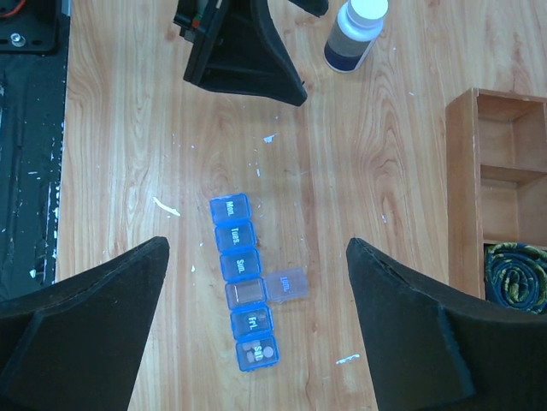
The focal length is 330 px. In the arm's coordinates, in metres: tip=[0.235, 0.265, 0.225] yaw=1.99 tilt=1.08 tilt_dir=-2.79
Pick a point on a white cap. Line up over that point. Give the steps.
White cap: at (367, 13)
Spot straight below the gripper: (240, 262)
Gap right in the image ≈ 0.118 m
Gap up in the image ≈ 0.240 m
Image right, in the arm's axes = (cos(yaw), sin(yaw)) = (cos(1.99), sin(1.99)) = (-0.407, 0.913)
Image up, in the arm's axes = (-sin(yaw), cos(yaw)) = (-0.913, -0.407)
Move = gap right × image right + gap up × image up = 0.118 × (-0.407, 0.913) + 0.240 × (-0.913, -0.407) = (-0.267, 0.010) m
New position = tip + move = (0.235, 0.265) + (-0.267, 0.010) = (-0.032, 0.275) m
Distance to move = √((-0.267)² + 0.010²) = 0.267 m
Lined up before moving (within 0.02 m)? 0.267 ≥ 0.02, so no
